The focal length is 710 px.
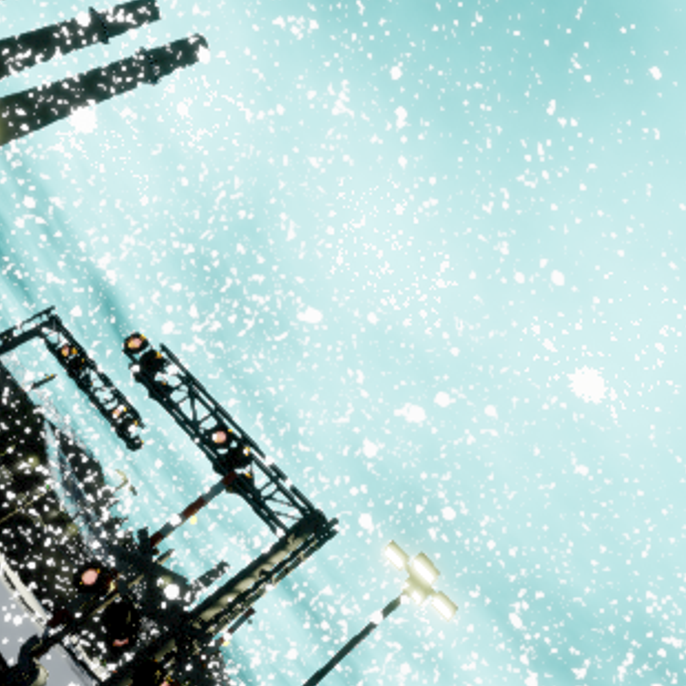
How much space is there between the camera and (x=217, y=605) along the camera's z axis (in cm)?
1738

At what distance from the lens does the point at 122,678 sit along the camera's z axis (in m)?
16.2

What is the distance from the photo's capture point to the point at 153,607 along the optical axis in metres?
16.0

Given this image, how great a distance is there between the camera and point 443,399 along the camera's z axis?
720cm

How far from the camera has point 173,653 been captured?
647 inches

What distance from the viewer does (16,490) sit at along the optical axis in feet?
202

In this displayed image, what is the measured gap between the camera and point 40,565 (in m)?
58.6

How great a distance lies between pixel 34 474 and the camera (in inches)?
2438

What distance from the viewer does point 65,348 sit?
3221 centimetres
